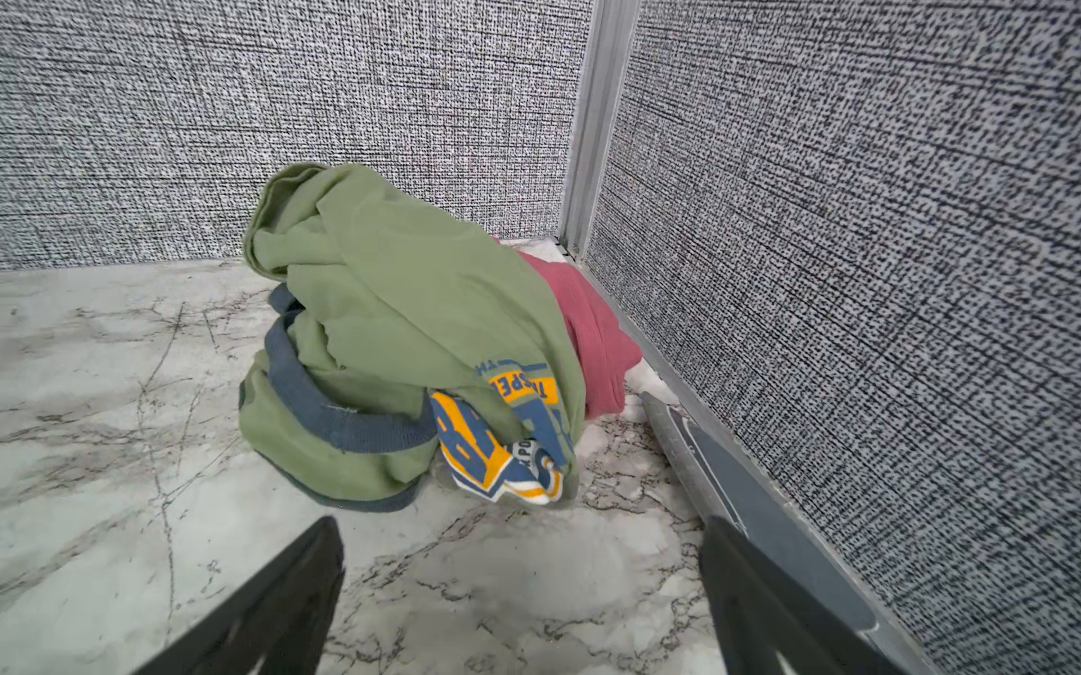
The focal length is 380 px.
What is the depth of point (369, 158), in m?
0.43
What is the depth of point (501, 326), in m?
0.17
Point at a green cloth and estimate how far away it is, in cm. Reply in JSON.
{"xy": [422, 301], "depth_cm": 17.9}
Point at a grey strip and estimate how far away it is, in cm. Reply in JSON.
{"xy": [598, 113], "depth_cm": 46.8}
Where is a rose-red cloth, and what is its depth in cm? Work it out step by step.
Location: (610, 352)
Endpoints: (564, 263), (623, 408)
Apparent size = √((623 - 564)² + (408 - 263)²) = 157 px
Actual size ≈ 11.4 cm
Distance from the camera = focal length × actual size / apparent size = 380 × 11.4 / 157 = 27.6 cm
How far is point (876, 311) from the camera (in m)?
0.24
